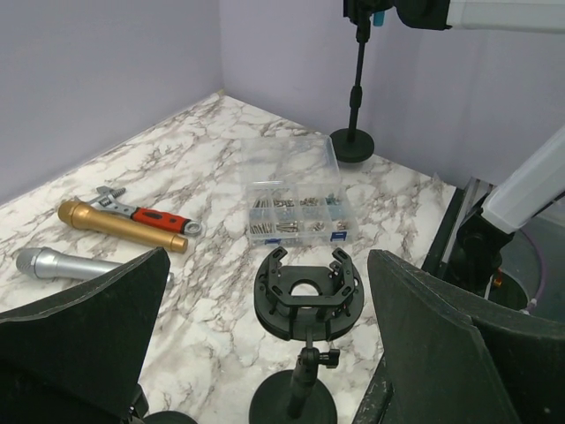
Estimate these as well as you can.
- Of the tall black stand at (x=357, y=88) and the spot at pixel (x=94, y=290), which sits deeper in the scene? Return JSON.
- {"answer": "tall black stand at (x=357, y=88)"}
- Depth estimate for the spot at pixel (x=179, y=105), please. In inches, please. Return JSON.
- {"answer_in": 37.0}
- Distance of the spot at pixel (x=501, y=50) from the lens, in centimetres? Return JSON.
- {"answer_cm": 64.7}
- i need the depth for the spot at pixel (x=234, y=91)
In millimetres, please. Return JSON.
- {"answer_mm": 1046}
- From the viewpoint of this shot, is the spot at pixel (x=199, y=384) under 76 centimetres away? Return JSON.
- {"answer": true}
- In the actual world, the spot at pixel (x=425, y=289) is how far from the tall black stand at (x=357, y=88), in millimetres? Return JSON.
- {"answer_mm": 656}
